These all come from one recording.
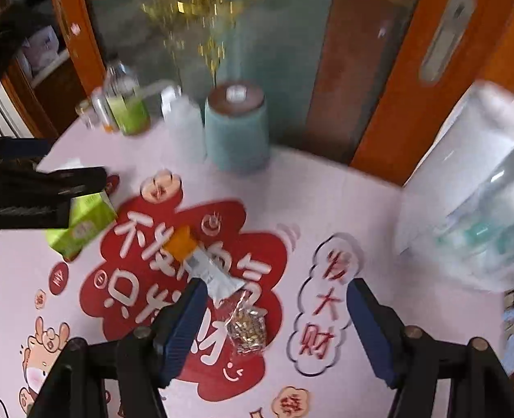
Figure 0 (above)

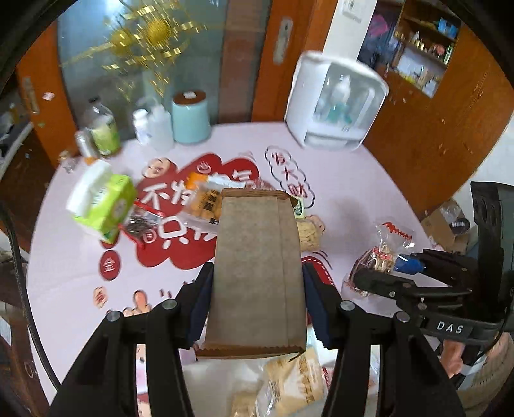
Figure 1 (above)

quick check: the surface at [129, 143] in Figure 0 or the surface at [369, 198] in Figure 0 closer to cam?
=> Between the surface at [369, 198] in Figure 0 and the surface at [129, 143] in Figure 0, the nearer to the camera turns out to be the surface at [369, 198] in Figure 0.
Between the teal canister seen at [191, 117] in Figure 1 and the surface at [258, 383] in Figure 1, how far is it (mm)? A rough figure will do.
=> distance from the surface at [258, 383] in Figure 1 to the teal canister seen at [191, 117] in Figure 1 is roughly 588mm
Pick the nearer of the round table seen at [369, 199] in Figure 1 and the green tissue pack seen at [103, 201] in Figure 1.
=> Between the round table seen at [369, 199] in Figure 1 and the green tissue pack seen at [103, 201] in Figure 1, the one closer to the camera is the green tissue pack.
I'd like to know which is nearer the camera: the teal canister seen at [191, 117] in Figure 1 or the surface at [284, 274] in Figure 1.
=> Looking at the teal canister seen at [191, 117] in Figure 1 and the surface at [284, 274] in Figure 1, the camera sits closer to the surface at [284, 274] in Figure 1.
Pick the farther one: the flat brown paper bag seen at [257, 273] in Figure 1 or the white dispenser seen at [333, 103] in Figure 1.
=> Comparing how far the flat brown paper bag seen at [257, 273] in Figure 1 and the white dispenser seen at [333, 103] in Figure 1 are from the camera, the farther is the white dispenser.
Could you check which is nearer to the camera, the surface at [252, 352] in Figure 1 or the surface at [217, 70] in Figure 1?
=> Of the surface at [252, 352] in Figure 1 and the surface at [217, 70] in Figure 1, the lower depth value goes to the surface at [252, 352] in Figure 1.
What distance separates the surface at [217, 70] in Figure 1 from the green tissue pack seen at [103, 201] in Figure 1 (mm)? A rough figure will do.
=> Going straight from the surface at [217, 70] in Figure 1 to the green tissue pack seen at [103, 201] in Figure 1 covers 481mm.
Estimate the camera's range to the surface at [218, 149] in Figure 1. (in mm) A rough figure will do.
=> The camera is separated from the surface at [218, 149] in Figure 1 by 517mm.
